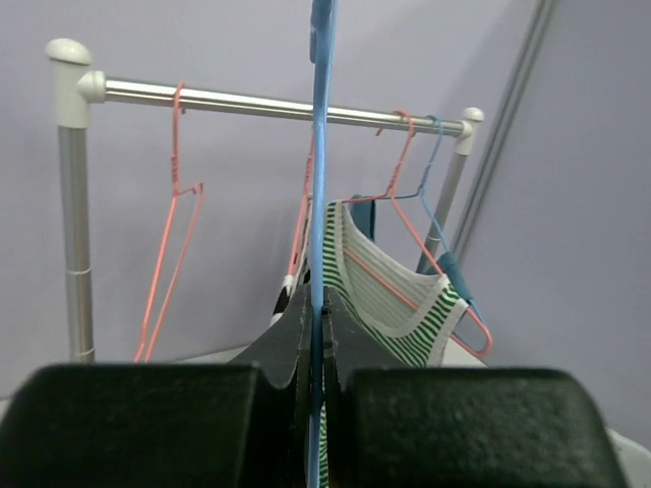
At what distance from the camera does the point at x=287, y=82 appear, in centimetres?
61.8

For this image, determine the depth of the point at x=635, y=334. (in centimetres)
72.8

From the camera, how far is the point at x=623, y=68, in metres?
0.714

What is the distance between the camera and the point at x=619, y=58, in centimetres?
71.6

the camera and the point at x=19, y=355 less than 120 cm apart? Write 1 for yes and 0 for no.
1

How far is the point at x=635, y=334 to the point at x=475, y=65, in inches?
23.7

